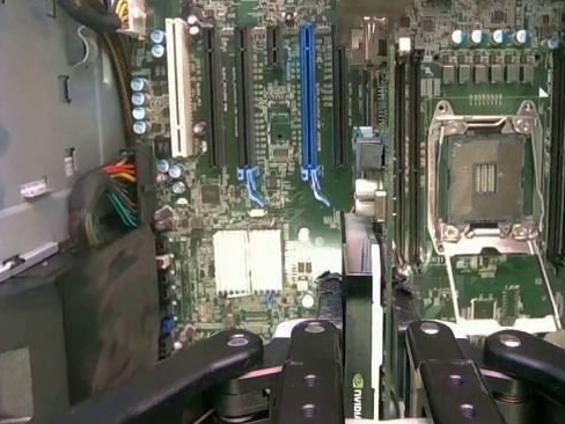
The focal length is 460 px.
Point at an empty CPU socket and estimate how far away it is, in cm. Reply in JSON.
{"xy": [485, 176], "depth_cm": 30.1}
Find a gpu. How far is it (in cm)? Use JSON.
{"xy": [360, 285], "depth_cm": 12.8}
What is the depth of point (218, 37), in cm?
29.0
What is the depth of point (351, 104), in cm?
29.7
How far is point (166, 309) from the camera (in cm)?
30.7
